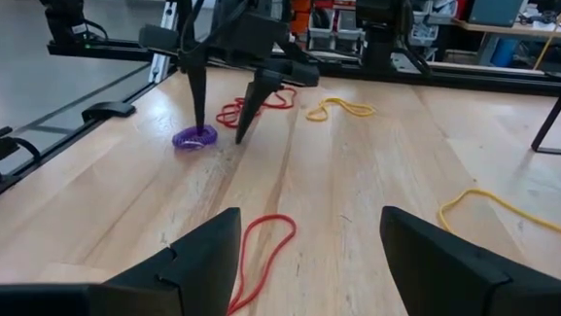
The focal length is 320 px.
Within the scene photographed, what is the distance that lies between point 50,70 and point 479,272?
3491mm

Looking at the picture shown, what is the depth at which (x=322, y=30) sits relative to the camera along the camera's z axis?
7.036 ft

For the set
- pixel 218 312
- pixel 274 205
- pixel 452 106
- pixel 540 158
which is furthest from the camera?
pixel 452 106

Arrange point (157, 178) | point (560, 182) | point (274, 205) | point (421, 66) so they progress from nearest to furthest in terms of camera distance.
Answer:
point (274, 205) < point (157, 178) < point (560, 182) < point (421, 66)

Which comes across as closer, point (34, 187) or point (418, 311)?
point (418, 311)

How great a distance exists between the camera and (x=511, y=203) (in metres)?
0.287

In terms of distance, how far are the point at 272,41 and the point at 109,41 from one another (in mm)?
510

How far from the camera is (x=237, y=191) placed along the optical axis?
285 mm

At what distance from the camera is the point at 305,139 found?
0.376 m

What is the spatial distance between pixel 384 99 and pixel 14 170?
47.1 centimetres

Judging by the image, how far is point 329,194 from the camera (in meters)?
0.285

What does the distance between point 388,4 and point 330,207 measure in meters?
0.399

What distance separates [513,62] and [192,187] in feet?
11.280

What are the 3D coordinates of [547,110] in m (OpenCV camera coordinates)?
(0.420, -0.075, 0.498)

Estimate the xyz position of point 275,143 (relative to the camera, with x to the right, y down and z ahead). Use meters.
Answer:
(-0.006, -0.016, 0.365)

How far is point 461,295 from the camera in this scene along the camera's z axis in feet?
0.215

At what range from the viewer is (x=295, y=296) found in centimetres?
19.5

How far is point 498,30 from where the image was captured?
1.822m

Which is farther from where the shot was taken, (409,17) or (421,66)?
(421,66)

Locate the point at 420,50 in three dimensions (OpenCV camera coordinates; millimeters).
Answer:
(902, -694, 2063)

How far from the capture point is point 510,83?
55.9 centimetres

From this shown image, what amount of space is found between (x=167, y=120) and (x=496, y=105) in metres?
0.502

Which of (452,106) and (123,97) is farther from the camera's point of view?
(452,106)
